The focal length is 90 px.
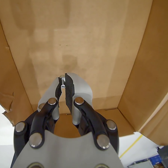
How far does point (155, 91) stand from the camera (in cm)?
14.7

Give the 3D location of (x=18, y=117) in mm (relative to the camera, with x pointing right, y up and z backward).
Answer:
(-98, -50, -121)

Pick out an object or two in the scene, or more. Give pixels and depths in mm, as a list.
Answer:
- small screw [62, 80]: 123 mm

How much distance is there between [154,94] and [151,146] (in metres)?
4.571

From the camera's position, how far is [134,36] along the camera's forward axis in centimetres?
14.1

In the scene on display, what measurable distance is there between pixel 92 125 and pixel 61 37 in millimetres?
113

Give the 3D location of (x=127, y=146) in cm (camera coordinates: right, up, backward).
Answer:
(129.7, -188.8, -286.5)

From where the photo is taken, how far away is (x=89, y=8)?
10.6 cm

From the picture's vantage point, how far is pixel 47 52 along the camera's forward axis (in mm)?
124

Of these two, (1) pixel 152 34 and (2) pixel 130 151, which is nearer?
(1) pixel 152 34

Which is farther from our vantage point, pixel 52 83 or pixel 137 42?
pixel 137 42

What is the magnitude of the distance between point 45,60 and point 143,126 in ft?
0.735

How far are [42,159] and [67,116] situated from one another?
0.162 metres

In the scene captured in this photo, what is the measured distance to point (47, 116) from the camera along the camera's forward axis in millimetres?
73

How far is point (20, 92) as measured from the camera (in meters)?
0.133

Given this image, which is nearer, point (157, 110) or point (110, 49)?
point (110, 49)

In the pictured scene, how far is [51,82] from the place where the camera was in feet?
0.506

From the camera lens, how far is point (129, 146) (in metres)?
2.864
